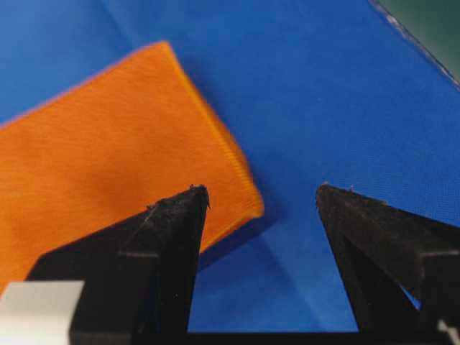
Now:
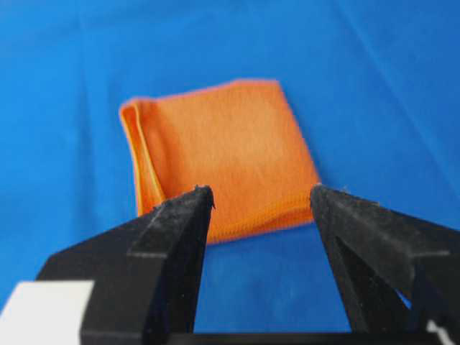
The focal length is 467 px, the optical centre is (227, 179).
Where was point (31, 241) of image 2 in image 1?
out of view
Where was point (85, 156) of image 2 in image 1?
out of view
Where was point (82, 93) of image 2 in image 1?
out of view
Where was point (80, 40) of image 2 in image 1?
out of view
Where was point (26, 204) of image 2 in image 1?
out of view
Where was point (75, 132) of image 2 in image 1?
out of view
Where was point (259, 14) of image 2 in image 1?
out of view
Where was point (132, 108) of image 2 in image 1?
out of view
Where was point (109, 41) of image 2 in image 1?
out of view
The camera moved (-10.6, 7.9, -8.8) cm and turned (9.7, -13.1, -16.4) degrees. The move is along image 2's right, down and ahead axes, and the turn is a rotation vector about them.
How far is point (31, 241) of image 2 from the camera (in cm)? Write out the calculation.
Match in image 1: out of view, so can't triangulate
Depth ≈ 35.3 cm
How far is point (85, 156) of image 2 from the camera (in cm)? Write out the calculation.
Match in image 1: out of view, so can't triangulate
Depth ≈ 39.8 cm
